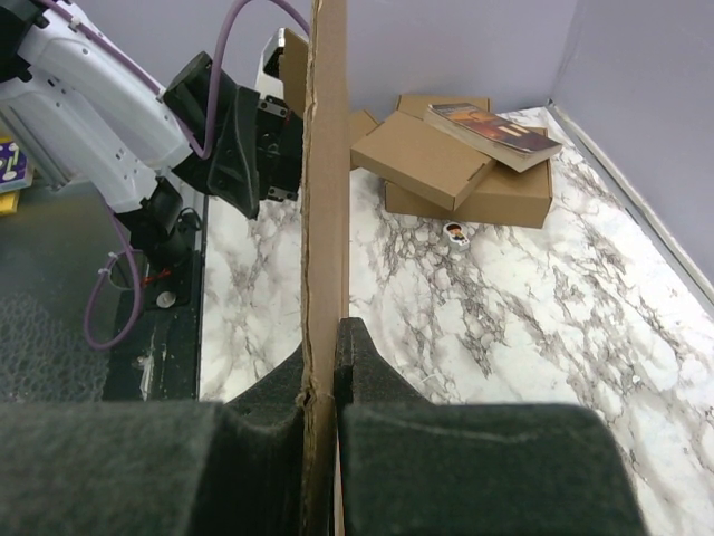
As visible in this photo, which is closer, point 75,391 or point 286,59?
point 286,59

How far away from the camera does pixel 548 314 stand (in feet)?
2.02

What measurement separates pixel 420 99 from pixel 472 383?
0.57 metres

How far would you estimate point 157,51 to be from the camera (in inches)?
29.61

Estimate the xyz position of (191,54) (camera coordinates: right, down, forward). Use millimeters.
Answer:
(-294, -379, 764)

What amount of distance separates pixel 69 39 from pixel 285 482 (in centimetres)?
52.5

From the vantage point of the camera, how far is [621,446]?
50.4 cm

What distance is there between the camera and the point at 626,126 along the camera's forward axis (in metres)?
0.75

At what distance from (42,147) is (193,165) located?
0.52 meters

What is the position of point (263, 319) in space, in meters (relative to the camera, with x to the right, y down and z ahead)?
(-0.140, 0.073, 0.648)

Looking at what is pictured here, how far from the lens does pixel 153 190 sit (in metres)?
0.61

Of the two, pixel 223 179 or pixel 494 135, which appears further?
pixel 494 135

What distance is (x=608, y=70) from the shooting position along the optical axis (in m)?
0.77

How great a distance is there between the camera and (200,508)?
0.097ft

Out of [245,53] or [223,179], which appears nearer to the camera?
[223,179]

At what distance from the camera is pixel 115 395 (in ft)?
1.93

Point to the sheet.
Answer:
[327,168]

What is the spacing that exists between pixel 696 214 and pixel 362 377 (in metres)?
0.75
